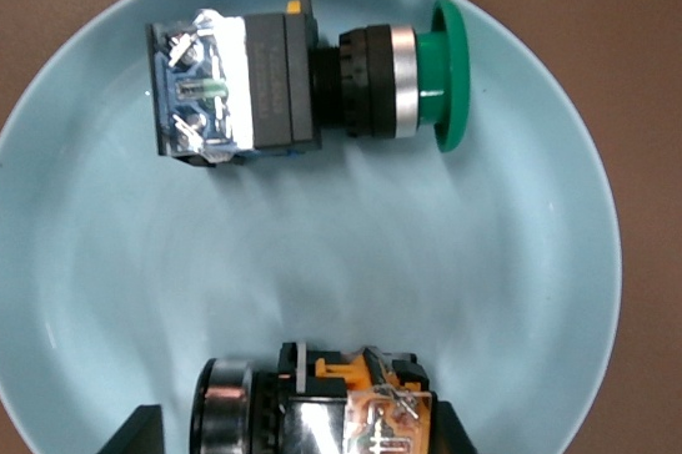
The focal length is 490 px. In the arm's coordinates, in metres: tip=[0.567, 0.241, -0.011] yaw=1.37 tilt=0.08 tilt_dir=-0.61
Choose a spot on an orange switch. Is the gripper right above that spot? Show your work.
Orange switch: pixel (312, 429)
Going straight down, the gripper lands at: (297, 416)
Offset right in the image ≈ 0.007 m
Offset up in the image ≈ 0.014 m (measured parallel to the ground, though from here the point appears below the landing spot)
Image right, in the arm's axes = (cos(yaw), sin(yaw)) = (cos(1.37), sin(1.37)) = (0.199, 0.980)
Image up, in the arm's axes = (-sin(yaw), cos(yaw)) = (-0.980, 0.199)
Move = offset right * image right + offset up * image up = 0.007 * (0.199, 0.980) + 0.014 * (-0.980, 0.199) = (-0.012, 0.010) m
New position = tip + move = (0.567, 0.241) + (-0.012, 0.010) = (0.555, 0.251) m
Distance to move = sqrt((-0.012)^2 + 0.010^2) = 0.016 m
Lined up (within 0.02 m)? 0.016 < 0.02, so yes
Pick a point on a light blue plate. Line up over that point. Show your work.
Light blue plate: pixel (75, 267)
Going straight down, the gripper lands at: (297, 416)
Offset right in the image ≈ -0.069 m
Offset up in the image ≈ 0.054 m
Image right, in the arm's axes = (cos(yaw), sin(yaw)) = (cos(1.37), sin(1.37)) = (0.199, 0.980)
Image up, in the arm's axes = (-sin(yaw), cos(yaw)) = (-0.980, 0.199)
Move = offset right * image right + offset up * image up = -0.069 * (0.199, 0.980) + 0.054 * (-0.980, 0.199) = (-0.067, -0.057) m
New position = tip + move = (0.567, 0.241) + (-0.067, -0.057) = (0.500, 0.184) m
Distance to move = sqrt((-0.067)^2 + (-0.057)^2) = 0.088 m
Lined up to begin with (within 0.02 m)? 0.088 >= 0.02, so no
